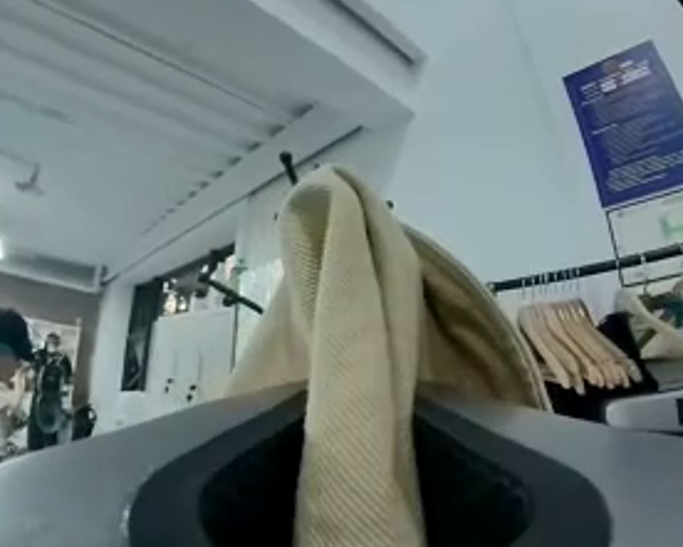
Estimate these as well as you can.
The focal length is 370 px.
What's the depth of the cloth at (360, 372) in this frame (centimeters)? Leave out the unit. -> 8.2
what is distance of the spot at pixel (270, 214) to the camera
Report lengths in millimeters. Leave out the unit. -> 2153
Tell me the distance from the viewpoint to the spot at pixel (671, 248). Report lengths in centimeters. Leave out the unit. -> 63.9
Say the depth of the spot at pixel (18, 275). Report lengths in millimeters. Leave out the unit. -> 3991
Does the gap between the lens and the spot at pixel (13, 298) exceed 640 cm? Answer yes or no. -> No
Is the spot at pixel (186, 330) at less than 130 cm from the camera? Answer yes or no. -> No
